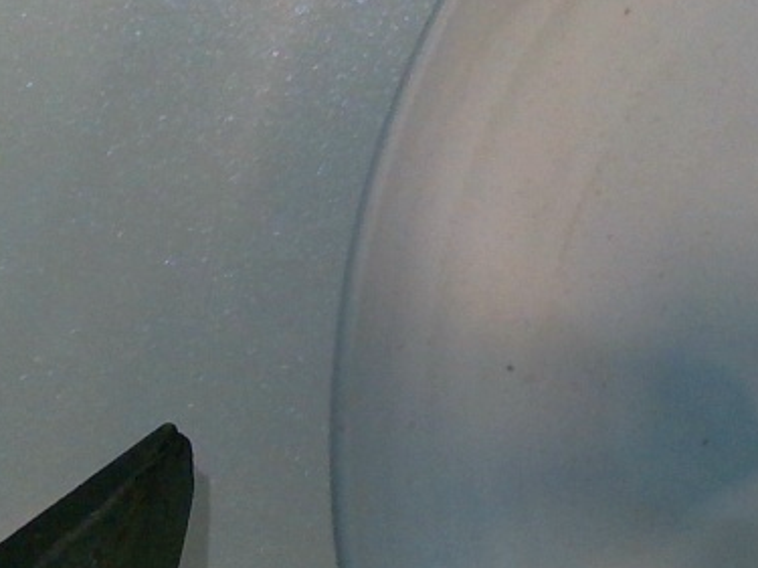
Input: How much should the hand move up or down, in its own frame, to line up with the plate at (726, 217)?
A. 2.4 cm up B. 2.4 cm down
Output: A
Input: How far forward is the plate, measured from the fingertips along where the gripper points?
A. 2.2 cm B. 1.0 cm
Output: A
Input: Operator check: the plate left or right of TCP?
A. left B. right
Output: B
